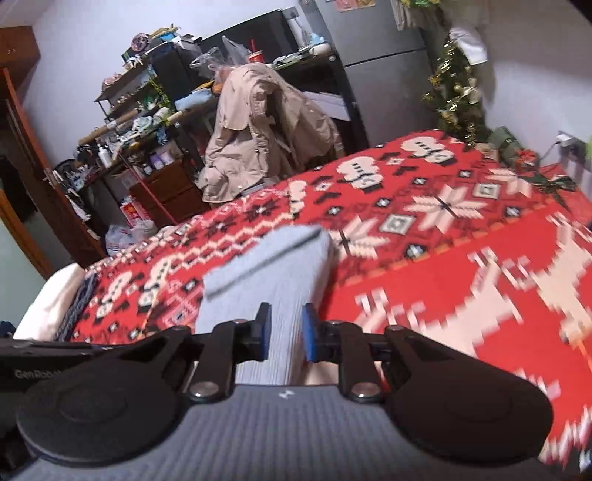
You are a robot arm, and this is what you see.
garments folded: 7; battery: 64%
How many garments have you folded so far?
7 garments
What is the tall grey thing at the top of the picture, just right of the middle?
A refrigerator
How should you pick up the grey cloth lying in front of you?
Pinch a raised fold and lift gently
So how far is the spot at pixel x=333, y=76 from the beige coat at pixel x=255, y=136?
around 78.5 centimetres
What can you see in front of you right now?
A bed with a red, winter-patterned blanket and a light grey cloth on it, in a room with a draped jacket, cluttered shelves and a grey fridge behind.
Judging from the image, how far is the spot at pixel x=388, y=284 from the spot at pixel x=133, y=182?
around 197.2 centimetres
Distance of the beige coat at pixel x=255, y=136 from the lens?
around 89.7 centimetres
